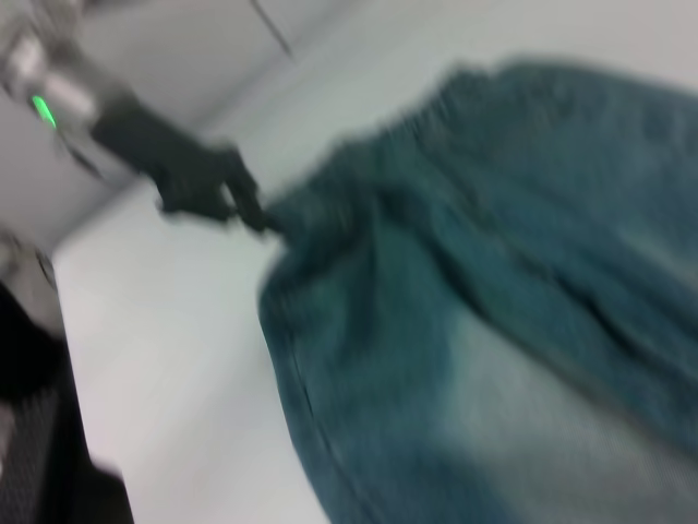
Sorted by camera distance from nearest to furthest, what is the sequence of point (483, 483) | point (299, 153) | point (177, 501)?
point (483, 483)
point (177, 501)
point (299, 153)

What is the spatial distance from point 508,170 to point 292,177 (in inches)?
9.58

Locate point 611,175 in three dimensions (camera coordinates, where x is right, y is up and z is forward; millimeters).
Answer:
(154, 53, 402)

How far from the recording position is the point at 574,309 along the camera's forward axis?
0.350 meters

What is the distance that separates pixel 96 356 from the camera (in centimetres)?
60.4

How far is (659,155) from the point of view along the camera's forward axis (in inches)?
15.45

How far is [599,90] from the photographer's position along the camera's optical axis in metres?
0.459

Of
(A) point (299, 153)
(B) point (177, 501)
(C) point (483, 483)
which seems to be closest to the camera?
(C) point (483, 483)

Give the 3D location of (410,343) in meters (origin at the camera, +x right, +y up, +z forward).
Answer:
(0.033, -0.048, 0.398)

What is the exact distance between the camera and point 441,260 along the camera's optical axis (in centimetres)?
43.1

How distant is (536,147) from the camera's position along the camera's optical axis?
1.501ft

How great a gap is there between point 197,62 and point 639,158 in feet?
1.893

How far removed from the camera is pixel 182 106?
82.6 cm

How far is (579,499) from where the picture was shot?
29.1 cm

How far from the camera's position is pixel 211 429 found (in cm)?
45.5

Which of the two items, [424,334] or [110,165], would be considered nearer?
[424,334]

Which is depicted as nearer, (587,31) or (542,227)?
(542,227)

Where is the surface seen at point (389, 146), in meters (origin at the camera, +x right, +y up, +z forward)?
(0.028, 0.097, 0.549)

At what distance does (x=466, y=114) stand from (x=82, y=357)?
40.9cm

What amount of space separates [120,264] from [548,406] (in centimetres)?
51.7

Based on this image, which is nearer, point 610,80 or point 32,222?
point 610,80

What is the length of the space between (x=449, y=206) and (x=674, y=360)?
19.0 cm

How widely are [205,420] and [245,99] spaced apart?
0.485m
